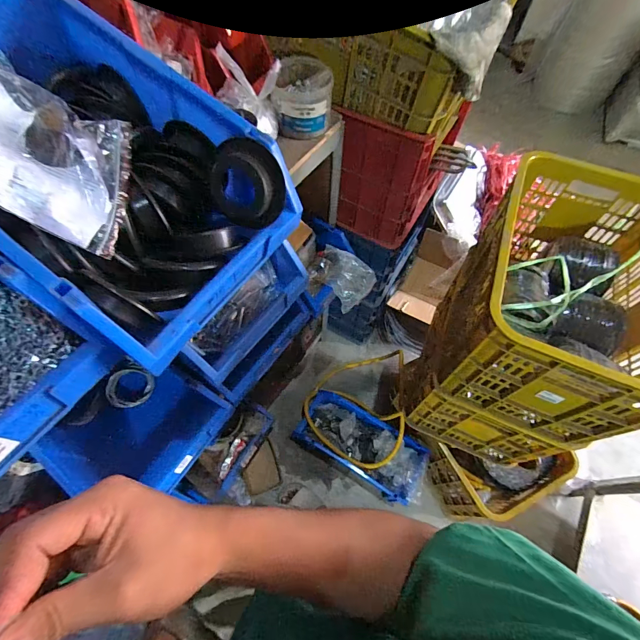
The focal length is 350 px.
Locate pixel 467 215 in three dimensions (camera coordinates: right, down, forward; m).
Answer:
(0.592, -0.420, 1.413)

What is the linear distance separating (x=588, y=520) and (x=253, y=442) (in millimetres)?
1141

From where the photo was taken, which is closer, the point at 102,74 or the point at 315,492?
the point at 102,74

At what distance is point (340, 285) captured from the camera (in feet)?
3.003

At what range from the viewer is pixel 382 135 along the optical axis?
2.486ft

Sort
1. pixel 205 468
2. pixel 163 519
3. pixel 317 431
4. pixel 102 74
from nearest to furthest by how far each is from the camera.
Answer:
pixel 163 519 < pixel 102 74 < pixel 205 468 < pixel 317 431

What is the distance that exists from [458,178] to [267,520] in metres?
1.406

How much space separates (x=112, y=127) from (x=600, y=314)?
94.6cm

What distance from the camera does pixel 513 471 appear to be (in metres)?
1.130

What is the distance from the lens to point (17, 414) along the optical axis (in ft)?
1.102

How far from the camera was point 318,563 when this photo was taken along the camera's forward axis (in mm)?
276

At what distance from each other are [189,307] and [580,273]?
0.863 m

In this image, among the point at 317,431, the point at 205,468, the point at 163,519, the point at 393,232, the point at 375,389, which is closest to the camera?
the point at 163,519

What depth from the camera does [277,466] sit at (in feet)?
4.333

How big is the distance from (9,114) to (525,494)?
4.554 ft

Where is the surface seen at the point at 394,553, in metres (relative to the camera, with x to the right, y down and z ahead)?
(0.064, 0.202, 0.303)

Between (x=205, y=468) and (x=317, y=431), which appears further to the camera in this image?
(x=317, y=431)

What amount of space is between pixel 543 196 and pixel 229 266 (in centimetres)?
81.5

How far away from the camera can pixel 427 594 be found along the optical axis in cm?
26.2

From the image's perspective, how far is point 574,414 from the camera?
0.675 m

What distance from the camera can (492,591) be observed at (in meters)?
0.220

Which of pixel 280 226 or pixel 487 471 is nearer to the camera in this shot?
pixel 280 226

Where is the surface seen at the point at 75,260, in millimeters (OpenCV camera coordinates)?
(-276, -67, 397)
